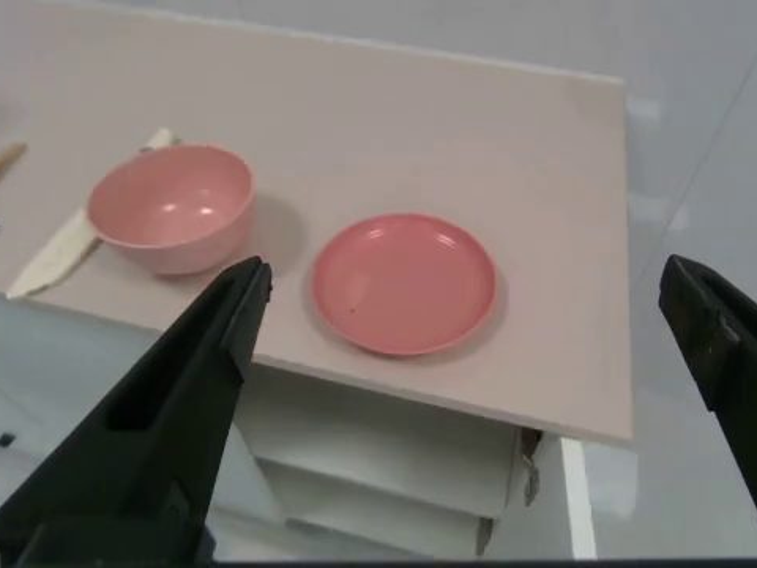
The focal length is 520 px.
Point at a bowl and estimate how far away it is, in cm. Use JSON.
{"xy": [171, 205], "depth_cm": 52.8}
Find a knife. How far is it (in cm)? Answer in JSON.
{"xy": [55, 265], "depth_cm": 49.2}
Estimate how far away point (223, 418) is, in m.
0.100
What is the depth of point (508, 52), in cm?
80.2
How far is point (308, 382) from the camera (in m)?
0.820
